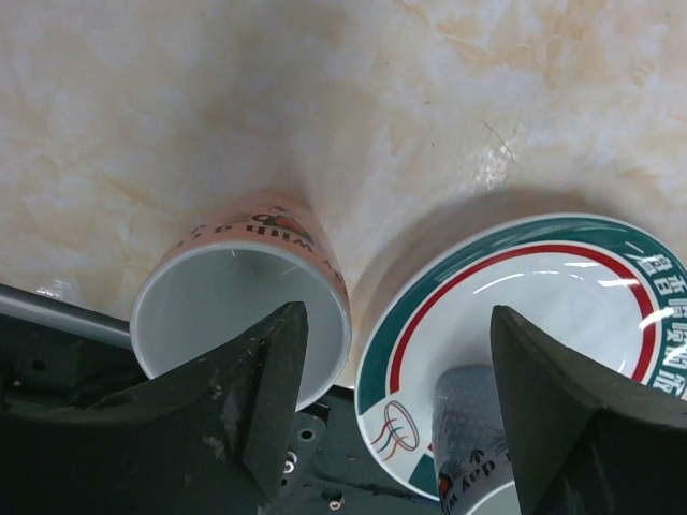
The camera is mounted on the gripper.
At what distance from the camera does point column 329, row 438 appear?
11.1 in.
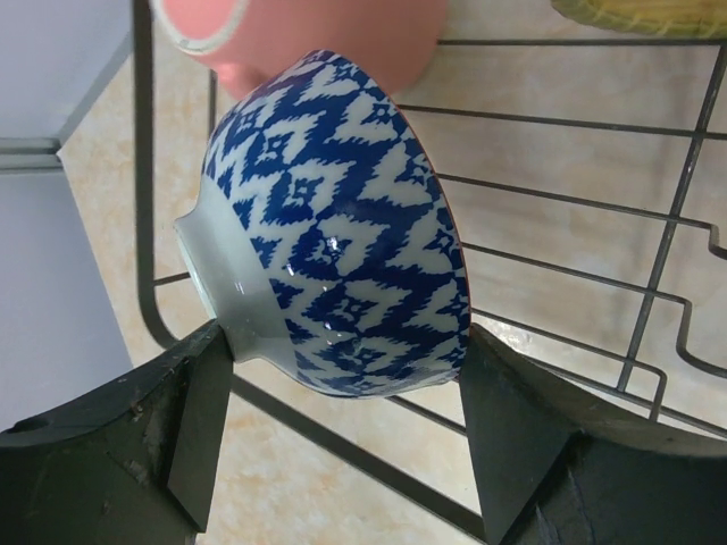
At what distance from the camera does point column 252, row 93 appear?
5.1 in.
